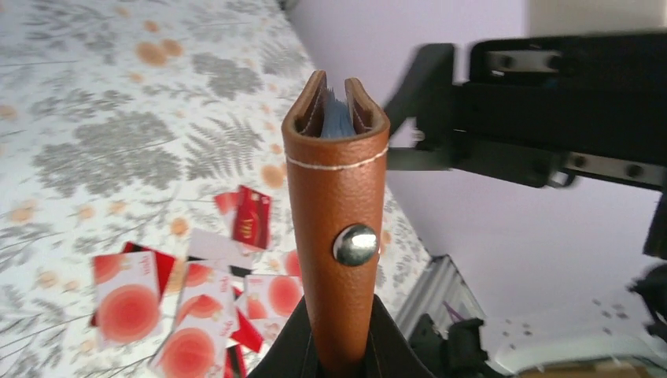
For this photo, is the card holder near [340, 198] or the surface at [41, 317] closer to the camera? Format: JSON
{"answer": "card holder near [340, 198]"}
If you measured straight from the surface at [508, 89] to the metal snap near [355, 243] with a ruler, what would you get (cm)? Format: JSON
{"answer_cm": 15.1}
Could you work out the distance between the card holder near [340, 198] and the surface at [87, 244] (cm)? Format: JSON
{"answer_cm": 37.0}
From where this photo was taken, how far away is the metal snap near [355, 243] (cm)? Format: JSON
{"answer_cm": 5.1}
